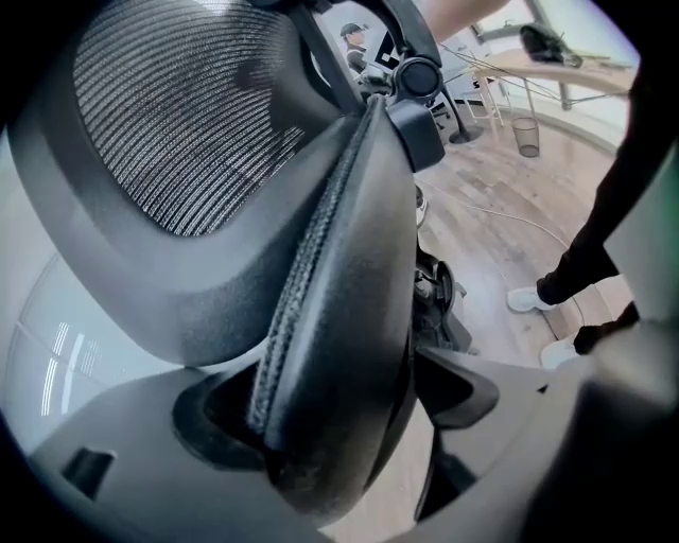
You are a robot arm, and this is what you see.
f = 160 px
Q1. What's the range from the camera to the point at (460, 281)?
A1. The camera is 79.8 cm from the point at (460, 281).

Q2. How far into the scene is the point at (482, 204), counting from the camera?
A2. Roughly 83.9 cm.

Q3. What's the camera depth reading for the point at (454, 178)?
A3. Estimated at 107.0 cm.

Q4. camera to the point at (471, 227) distance pls
A4. It's 85.0 cm away.

Q5. Using depth, how far is the point at (471, 227) from the point at (427, 197)?
A5. ~51.7 cm

